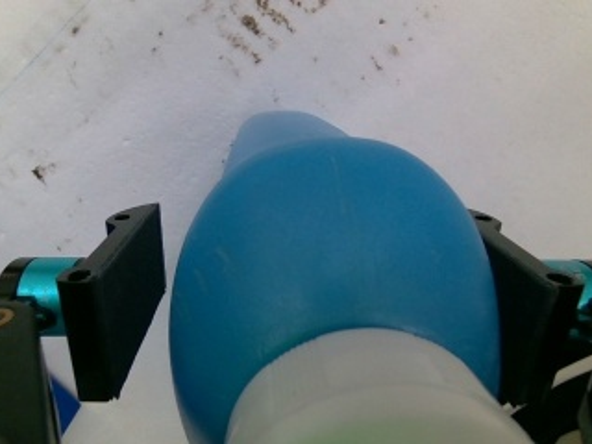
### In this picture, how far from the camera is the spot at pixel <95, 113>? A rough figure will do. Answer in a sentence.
I'd estimate 20 cm.

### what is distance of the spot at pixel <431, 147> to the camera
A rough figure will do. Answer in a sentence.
The spot at pixel <431, 147> sits about 22 cm away.

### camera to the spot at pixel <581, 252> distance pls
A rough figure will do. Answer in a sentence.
Its depth is about 24 cm.

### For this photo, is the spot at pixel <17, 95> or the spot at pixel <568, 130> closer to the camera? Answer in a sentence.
It looks like the spot at pixel <17, 95> is nearer.

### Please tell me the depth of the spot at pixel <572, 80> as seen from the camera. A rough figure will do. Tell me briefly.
About 22 cm.

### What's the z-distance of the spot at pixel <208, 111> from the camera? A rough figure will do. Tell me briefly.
Depth: 20 cm.

